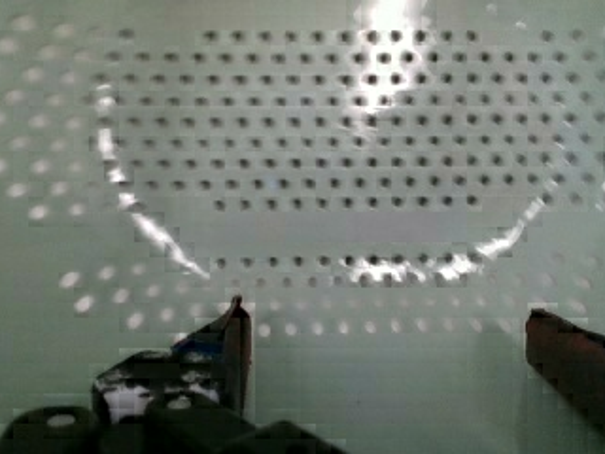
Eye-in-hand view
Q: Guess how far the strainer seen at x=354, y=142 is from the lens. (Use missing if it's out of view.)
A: 7.7 inches
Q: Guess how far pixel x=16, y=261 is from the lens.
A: 7.3 inches
